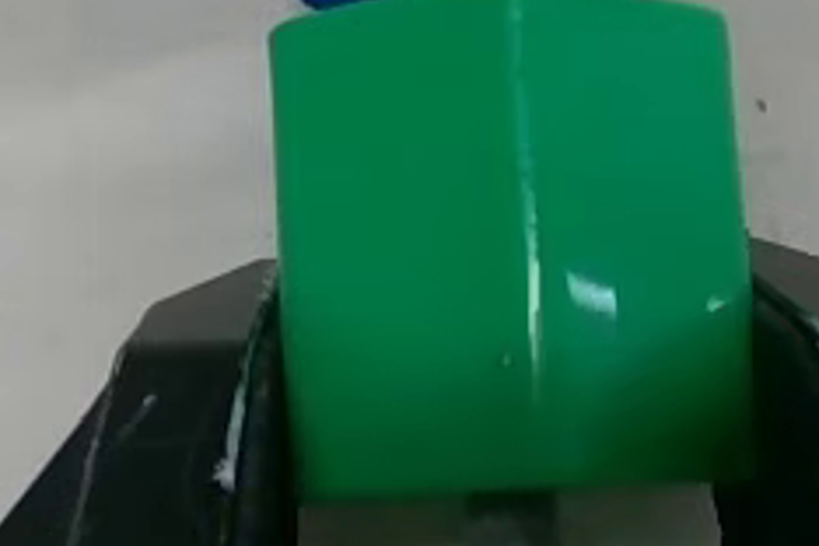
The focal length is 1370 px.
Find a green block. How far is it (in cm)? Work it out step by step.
Pixel: (505, 145)
Edge pixels: (283, 243), (741, 217)
Size in the image = √((741 - 283)² + (243 - 217)²) = 459 px
Physical size ≈ 2.7 cm
Depth = focal length · physical size / size in the image = 1370 · 2.7 / 459 = 8.1 cm
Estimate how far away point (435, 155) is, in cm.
7.9
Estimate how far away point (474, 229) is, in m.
0.076
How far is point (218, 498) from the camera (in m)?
0.068
